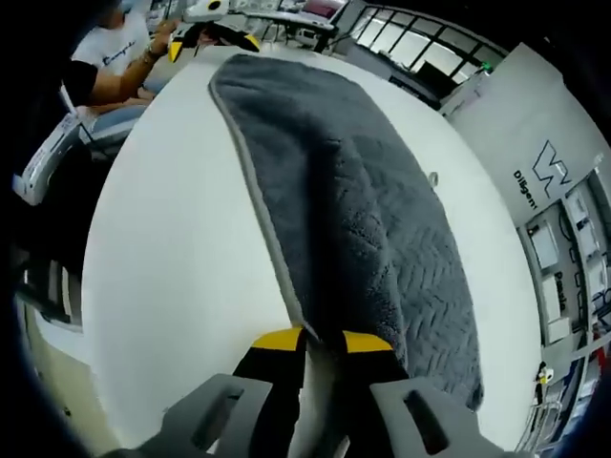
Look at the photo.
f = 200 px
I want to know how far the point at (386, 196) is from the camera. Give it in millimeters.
roughly 212 millimeters
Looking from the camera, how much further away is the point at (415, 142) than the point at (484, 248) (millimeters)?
roughly 61 millimeters
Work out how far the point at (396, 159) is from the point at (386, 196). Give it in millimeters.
roughly 98 millimeters
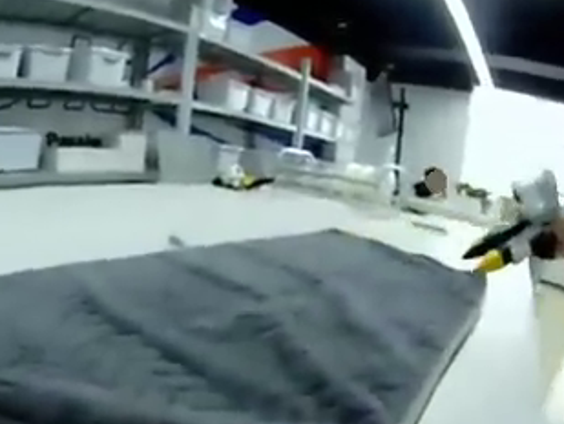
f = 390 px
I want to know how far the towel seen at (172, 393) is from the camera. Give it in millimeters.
roughly 173 millimeters
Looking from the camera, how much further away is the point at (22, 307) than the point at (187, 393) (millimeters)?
roughly 54 millimeters
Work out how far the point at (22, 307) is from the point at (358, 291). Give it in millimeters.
roughly 314 millimeters
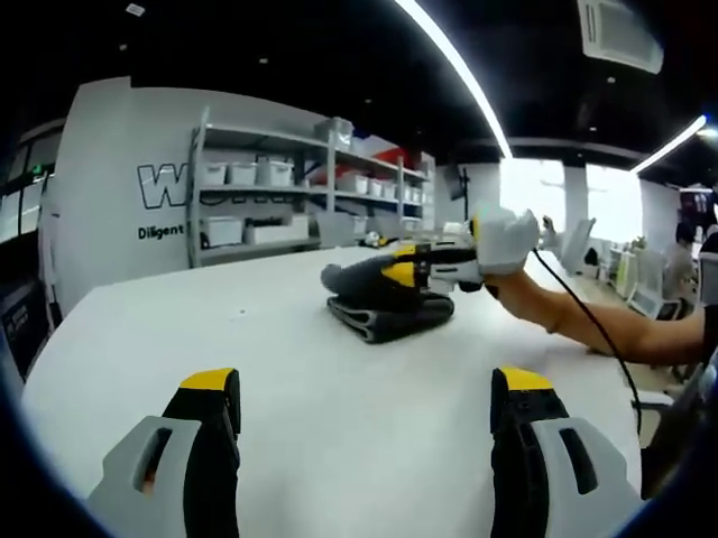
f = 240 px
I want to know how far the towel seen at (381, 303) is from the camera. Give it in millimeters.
roughly 343 millimeters
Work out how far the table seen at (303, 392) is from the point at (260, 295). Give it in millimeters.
roughly 349 millimeters
